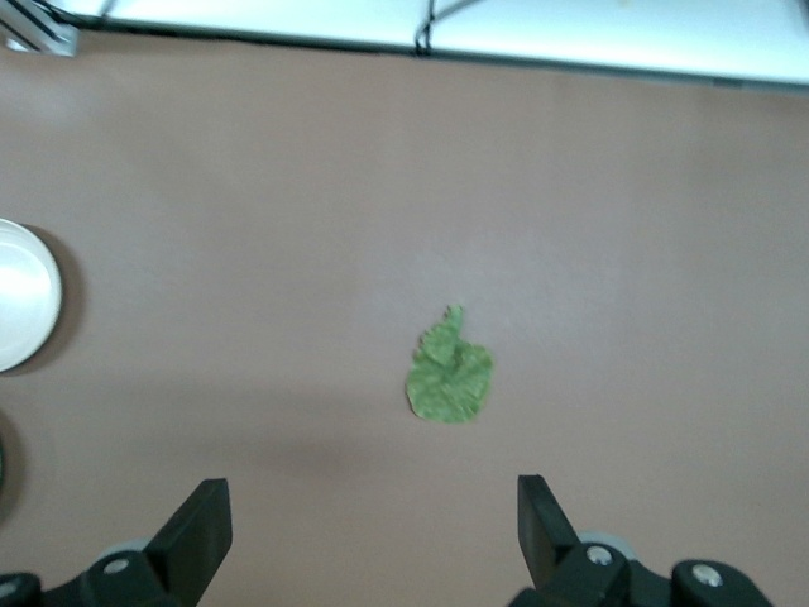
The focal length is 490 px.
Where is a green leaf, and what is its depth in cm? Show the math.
Pixel: (450, 372)
Edges: (413, 355), (490, 375)
Size in pixels = sqrt((490 - 413)**2 + (375 - 355)**2) = 80 px
Actual size ~ 10.0 cm
Distance = focal length * actual size / size in pixels = 490 * 10.0 / 80 = 61.2 cm
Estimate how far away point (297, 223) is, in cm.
62.6
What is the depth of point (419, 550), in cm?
60.4
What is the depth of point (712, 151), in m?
0.63
